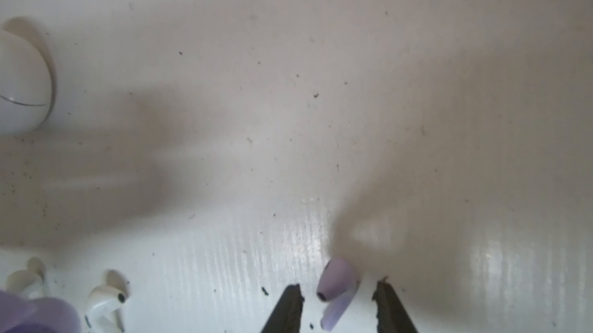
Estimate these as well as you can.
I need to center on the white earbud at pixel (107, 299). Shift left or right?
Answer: left
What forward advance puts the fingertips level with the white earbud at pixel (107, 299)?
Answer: 1.2 inches
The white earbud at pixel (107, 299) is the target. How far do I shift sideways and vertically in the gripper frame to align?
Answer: 4.6 inches left, 1.6 inches down
